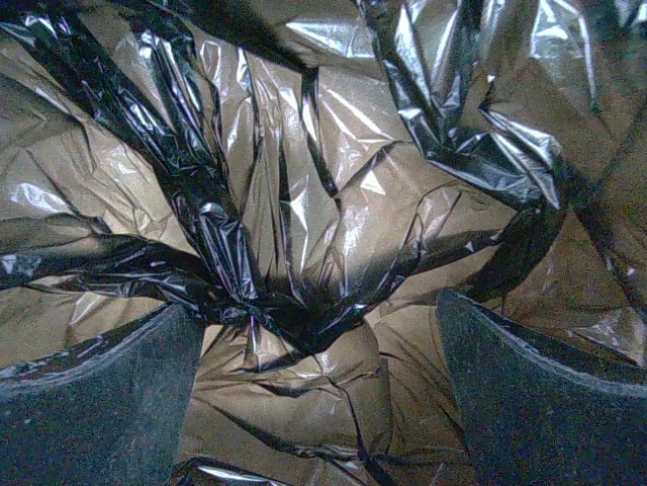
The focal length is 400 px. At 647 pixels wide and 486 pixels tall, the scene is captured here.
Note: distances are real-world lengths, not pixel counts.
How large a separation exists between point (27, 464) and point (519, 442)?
0.09 m

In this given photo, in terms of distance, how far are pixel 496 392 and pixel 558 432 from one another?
2.5 cm

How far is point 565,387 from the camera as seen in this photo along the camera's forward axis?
7.1 centimetres

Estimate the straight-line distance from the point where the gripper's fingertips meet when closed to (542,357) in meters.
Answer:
0.08

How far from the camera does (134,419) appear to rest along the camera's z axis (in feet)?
0.30

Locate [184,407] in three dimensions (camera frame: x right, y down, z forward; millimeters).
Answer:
(-45, 51, 124)

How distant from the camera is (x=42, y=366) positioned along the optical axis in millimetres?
81

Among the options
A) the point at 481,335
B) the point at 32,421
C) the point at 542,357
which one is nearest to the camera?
the point at 32,421

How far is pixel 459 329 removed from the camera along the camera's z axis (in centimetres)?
12.4

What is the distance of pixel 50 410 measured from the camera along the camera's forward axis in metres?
0.06

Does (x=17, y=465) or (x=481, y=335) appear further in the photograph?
(x=481, y=335)

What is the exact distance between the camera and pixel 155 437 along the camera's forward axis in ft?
0.33

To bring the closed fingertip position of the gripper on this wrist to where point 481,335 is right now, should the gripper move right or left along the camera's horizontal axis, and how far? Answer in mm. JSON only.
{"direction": "right", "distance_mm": 44}

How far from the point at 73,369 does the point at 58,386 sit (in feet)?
0.04

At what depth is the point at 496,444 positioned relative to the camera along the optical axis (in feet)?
0.32

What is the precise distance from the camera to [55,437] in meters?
0.06

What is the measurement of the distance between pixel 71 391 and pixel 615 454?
0.09 metres

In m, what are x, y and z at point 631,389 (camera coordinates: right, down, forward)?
(0.044, 0.021, 0.057)

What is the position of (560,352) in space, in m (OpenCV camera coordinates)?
(0.051, 0.023, 0.085)

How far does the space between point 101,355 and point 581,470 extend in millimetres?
98

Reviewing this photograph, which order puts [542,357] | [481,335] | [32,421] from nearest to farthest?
[32,421]
[542,357]
[481,335]

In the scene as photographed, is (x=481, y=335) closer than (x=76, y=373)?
No

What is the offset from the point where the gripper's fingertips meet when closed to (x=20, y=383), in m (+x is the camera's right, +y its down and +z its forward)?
(-0.052, 0.004, -0.081)

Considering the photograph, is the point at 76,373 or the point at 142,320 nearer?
the point at 76,373

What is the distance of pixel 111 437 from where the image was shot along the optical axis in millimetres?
80
